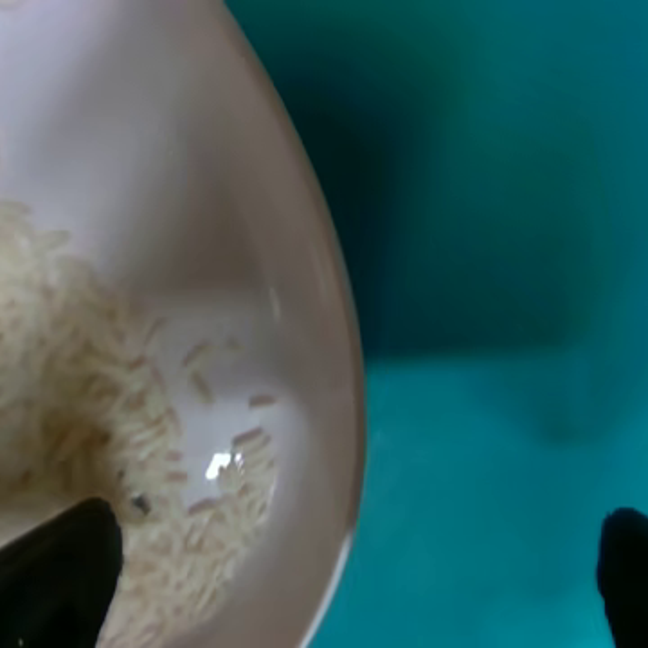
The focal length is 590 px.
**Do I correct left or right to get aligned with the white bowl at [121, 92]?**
left

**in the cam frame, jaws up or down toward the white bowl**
up

